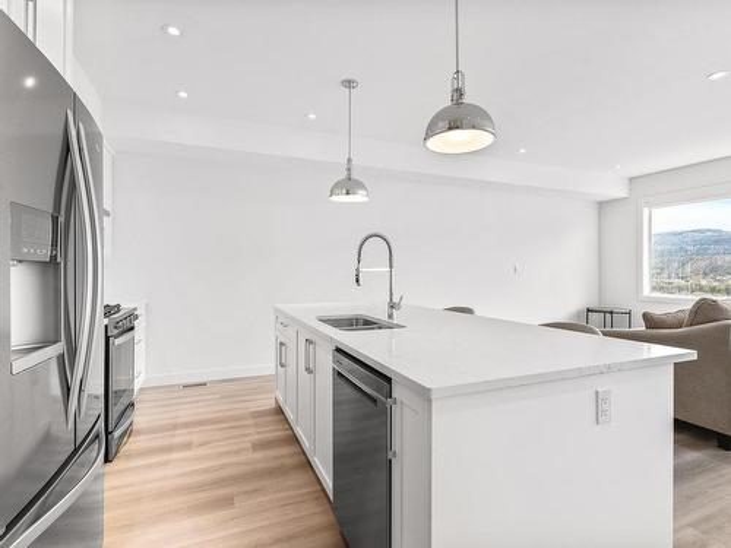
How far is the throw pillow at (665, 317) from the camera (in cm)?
327.8
